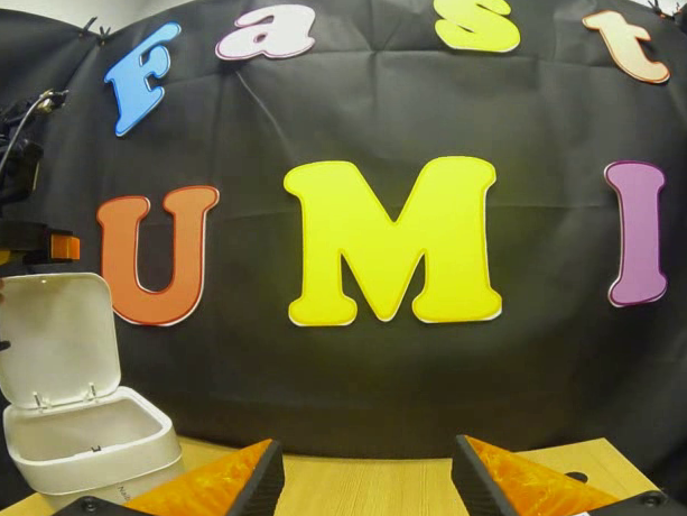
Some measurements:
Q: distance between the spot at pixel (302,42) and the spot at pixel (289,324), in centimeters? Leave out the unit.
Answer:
71.2
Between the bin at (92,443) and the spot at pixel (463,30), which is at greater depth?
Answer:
spot at pixel (463,30)
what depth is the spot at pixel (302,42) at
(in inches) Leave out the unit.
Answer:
27.4
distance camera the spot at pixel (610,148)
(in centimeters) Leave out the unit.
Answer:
54.5
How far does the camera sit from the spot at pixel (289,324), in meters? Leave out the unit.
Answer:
0.641
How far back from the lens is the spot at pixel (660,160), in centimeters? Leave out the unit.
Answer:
51.3
